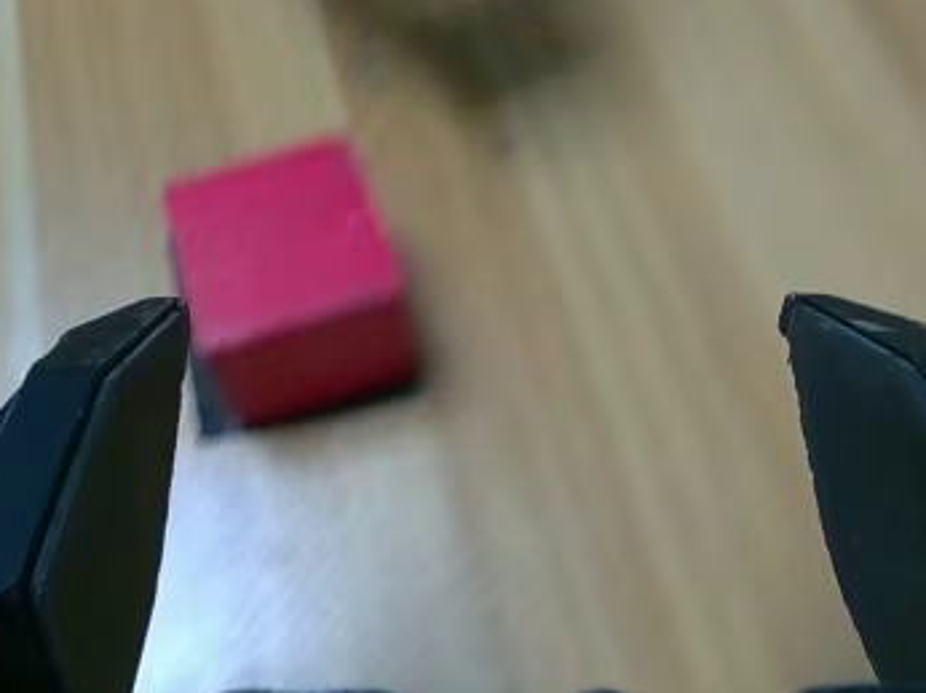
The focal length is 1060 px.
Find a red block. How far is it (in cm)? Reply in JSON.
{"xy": [287, 260], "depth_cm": 20.0}
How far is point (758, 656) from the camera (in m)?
0.197
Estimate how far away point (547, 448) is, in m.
0.219
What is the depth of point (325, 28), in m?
0.279
